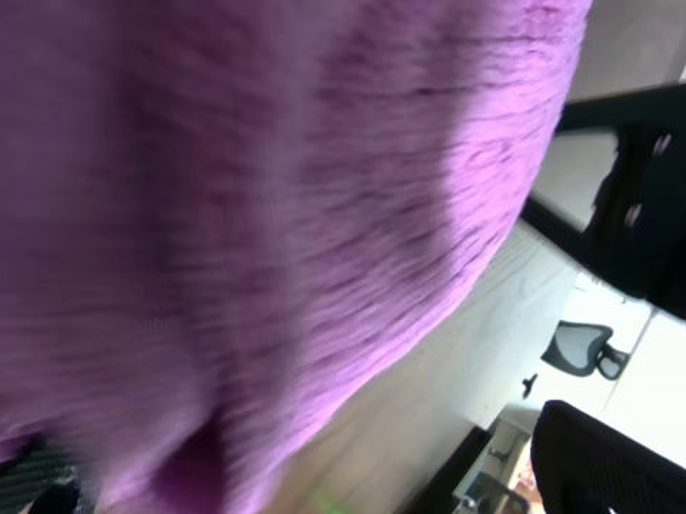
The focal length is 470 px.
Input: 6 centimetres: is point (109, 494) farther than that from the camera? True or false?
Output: True.
